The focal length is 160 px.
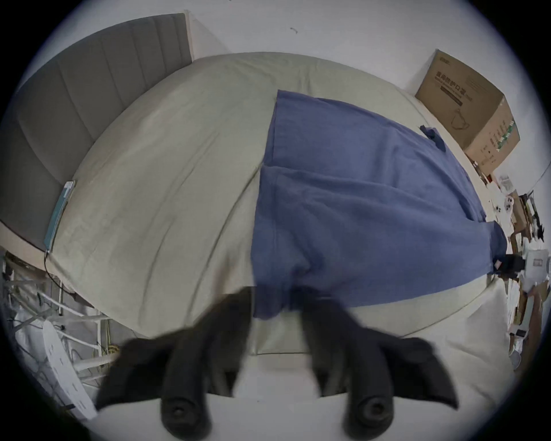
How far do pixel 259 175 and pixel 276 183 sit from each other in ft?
0.069

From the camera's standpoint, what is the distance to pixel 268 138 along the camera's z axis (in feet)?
0.666

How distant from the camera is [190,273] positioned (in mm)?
126

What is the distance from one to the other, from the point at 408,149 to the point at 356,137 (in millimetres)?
134

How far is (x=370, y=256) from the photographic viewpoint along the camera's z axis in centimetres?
15.2

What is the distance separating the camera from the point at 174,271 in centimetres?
12.5

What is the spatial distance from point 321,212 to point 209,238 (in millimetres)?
117

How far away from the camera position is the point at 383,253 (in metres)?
0.150

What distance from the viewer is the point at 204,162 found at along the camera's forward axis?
0.179 metres

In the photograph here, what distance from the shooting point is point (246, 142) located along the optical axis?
19.7cm

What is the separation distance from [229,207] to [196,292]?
0.084 metres

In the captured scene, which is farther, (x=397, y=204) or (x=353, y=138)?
(x=353, y=138)

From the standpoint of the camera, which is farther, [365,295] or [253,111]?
[253,111]

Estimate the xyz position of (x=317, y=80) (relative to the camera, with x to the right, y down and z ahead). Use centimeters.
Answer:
(12.3, -41.2, 34.9)

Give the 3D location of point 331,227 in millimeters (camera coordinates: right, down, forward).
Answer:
(58, 7, 165)

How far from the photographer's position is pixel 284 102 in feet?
0.843

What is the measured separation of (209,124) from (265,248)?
21.2 cm

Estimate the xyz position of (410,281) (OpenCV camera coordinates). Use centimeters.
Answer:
(15.7, 7.0, 13.8)

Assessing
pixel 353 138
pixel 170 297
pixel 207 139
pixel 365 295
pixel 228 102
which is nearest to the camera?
pixel 170 297

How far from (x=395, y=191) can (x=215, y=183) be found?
22.3 cm

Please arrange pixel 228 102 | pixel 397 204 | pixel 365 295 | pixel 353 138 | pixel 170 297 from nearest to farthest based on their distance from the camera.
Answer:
pixel 170 297 < pixel 365 295 < pixel 397 204 < pixel 353 138 < pixel 228 102

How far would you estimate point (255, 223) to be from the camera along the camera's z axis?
0.494 feet

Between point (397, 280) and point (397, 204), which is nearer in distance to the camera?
point (397, 280)
